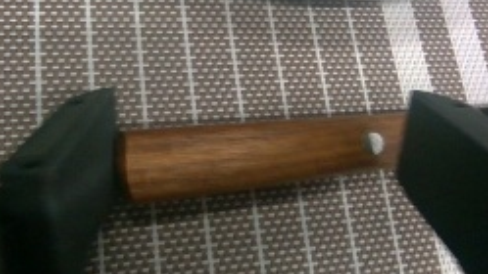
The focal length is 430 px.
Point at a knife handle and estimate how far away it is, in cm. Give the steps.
Position in the image: (195, 161)
Edges: (260, 121), (264, 186)
Size in pixels = √((264 - 260)² + (186 - 121)²) = 65 px
Physical size ≈ 1.6 cm
Depth = focal length × physical size / size in pixels = 430 × 1.6 / 65 = 10.6 cm
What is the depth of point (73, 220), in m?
0.07
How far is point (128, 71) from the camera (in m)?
0.11
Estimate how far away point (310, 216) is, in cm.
11.2
